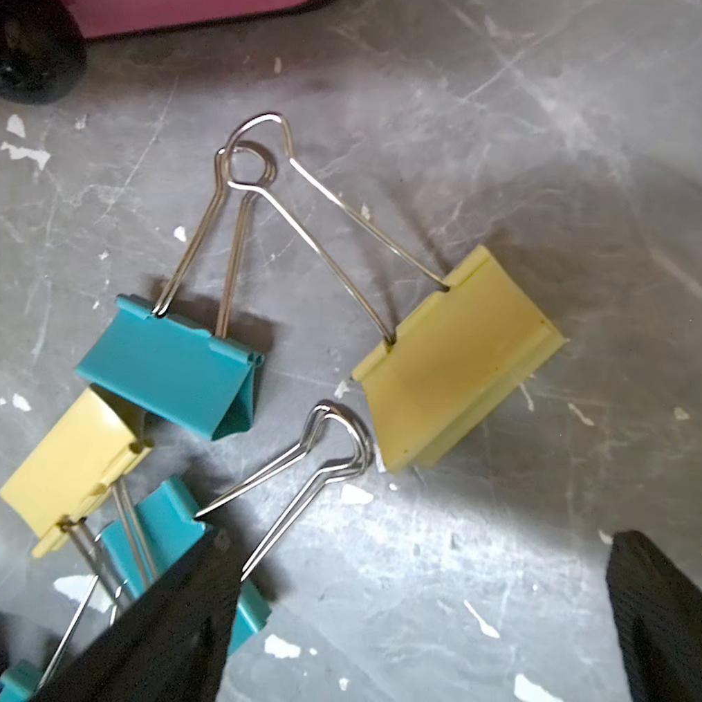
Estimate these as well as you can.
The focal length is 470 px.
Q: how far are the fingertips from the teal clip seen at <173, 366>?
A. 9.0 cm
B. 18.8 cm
A. 9.0 cm
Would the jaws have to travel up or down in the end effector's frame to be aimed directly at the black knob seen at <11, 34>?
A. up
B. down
A. up
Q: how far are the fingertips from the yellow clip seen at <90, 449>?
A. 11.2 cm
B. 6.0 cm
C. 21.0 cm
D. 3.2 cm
A. 11.2 cm
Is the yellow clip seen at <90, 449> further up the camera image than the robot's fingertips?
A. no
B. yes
B. yes
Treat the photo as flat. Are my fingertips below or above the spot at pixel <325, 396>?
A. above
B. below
B. below
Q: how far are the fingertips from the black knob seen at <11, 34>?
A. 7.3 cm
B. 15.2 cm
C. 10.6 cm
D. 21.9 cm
B. 15.2 cm
